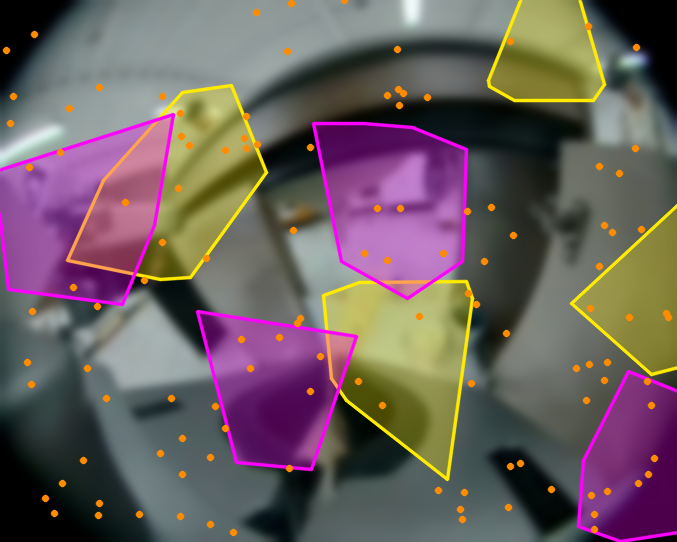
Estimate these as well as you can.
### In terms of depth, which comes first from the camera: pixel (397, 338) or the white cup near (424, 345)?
The white cup near (424, 345) is in front.

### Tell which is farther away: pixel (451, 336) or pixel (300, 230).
Pixel (300, 230) is farther.

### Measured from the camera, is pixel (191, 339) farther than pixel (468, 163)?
Yes

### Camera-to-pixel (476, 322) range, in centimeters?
Around 30.7 centimetres.

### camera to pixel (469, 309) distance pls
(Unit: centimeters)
Around 32.0 centimetres.

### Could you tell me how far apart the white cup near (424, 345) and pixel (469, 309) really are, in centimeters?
Estimated: 14.3 centimetres.

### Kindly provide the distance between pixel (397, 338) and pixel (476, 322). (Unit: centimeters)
That's roughly 20.5 centimetres.

